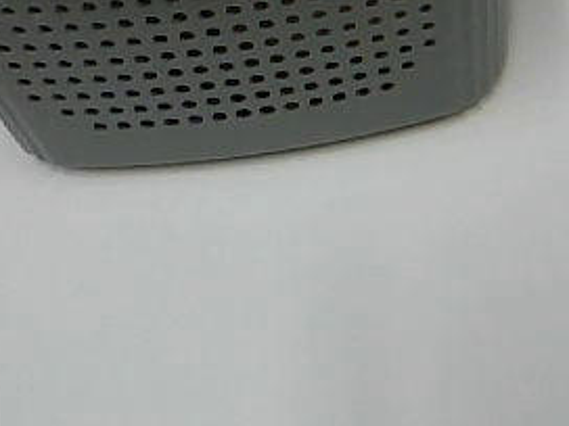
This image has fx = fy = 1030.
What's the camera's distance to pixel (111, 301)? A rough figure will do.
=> about 44 centimeters
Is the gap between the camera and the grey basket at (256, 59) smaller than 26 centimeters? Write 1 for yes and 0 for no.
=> 0
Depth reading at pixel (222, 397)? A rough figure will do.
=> about 40 centimeters
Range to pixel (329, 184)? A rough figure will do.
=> about 45 centimeters
